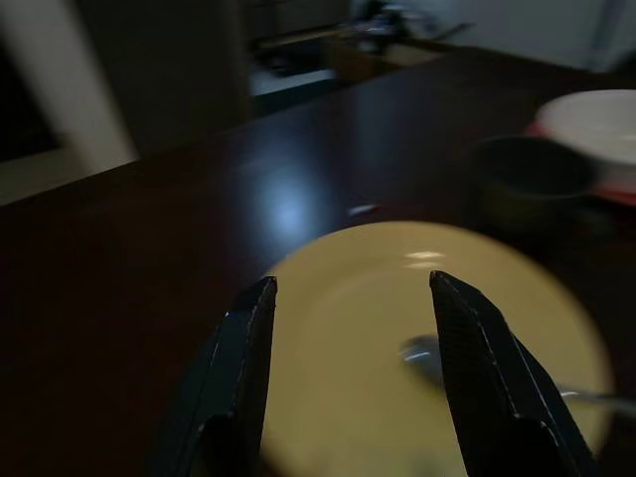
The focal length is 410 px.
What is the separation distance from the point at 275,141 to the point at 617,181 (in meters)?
0.352

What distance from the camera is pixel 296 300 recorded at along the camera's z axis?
0.923 feet

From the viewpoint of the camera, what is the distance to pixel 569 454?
62 millimetres

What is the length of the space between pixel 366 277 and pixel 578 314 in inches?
5.44

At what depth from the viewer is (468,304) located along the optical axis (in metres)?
0.089

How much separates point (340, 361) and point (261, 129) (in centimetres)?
36.3

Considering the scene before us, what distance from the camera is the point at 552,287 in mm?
270

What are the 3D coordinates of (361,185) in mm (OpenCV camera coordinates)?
(41, -54, 413)

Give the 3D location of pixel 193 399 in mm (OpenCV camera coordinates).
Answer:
(-21, 27, 67)

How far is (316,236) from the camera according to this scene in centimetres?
35.4

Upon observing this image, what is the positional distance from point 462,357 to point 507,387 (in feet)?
0.052

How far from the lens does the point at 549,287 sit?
270 mm

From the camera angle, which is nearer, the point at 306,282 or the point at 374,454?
the point at 374,454

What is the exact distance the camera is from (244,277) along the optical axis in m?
0.320

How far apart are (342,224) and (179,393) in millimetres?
300

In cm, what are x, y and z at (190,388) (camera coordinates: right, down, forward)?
(-2.3, 2.6, 7.0)

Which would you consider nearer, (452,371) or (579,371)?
(452,371)

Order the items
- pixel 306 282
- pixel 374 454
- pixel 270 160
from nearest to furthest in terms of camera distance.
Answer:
pixel 374 454, pixel 306 282, pixel 270 160

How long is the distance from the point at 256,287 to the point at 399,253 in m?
0.229

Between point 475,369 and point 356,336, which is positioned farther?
point 356,336

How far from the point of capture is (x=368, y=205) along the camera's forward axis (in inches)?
15.15

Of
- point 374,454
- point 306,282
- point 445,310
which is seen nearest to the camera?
point 445,310

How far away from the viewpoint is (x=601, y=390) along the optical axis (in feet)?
0.707
